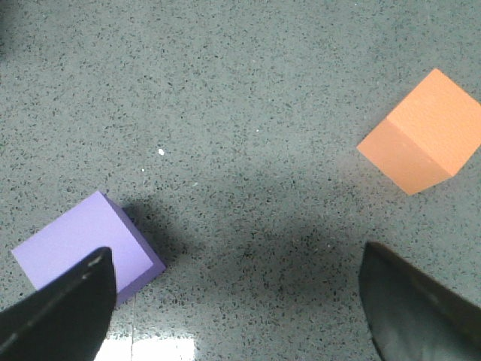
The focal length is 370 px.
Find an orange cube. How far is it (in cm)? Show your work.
Position in the image: (428, 137)
Endpoints: (397, 105), (461, 168)
Apparent size = sqrt((461 - 397)^2 + (168 - 105)^2) = 90 px
Actual size ≈ 6.0 cm
Depth = focal length * actual size / apparent size = 370 * 6.0 / 90 = 24.7 cm
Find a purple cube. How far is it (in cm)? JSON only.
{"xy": [95, 223], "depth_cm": 23.0}
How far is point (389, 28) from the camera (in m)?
0.36
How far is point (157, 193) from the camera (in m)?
0.30
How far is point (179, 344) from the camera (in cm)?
26.9
